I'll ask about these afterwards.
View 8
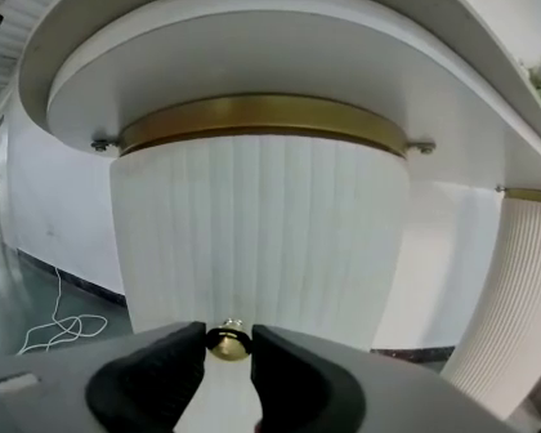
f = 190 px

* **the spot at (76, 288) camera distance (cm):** 85.9
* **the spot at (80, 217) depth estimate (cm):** 80.6
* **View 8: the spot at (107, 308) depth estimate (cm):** 78.6
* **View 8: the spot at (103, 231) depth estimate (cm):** 79.4
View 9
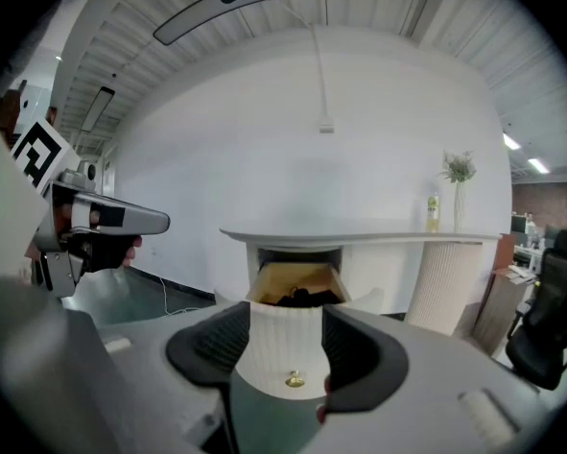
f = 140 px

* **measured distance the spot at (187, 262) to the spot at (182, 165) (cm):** 86.9
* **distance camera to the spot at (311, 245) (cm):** 28.1
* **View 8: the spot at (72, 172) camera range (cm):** 77.1
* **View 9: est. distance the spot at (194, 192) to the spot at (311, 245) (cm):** 115.4
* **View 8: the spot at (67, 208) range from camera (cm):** 81.0
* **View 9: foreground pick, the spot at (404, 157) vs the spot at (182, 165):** spot at (404, 157)
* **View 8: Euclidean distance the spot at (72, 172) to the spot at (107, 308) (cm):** 85.0
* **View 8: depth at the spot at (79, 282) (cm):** 87.4
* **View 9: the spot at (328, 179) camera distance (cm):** 83.4
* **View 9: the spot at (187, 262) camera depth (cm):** 117.7
